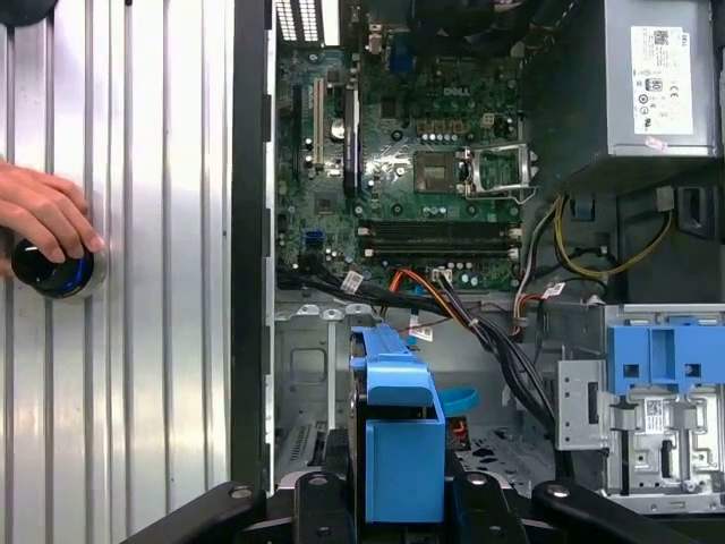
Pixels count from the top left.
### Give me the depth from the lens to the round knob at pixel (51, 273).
Approximately 16.0 in.

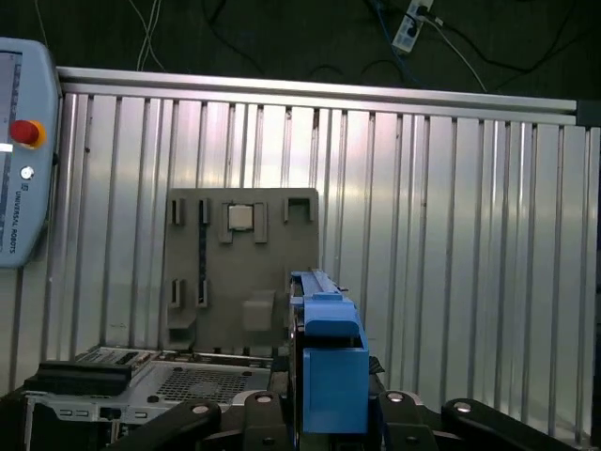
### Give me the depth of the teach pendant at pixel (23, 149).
Approximately 18.8 in.

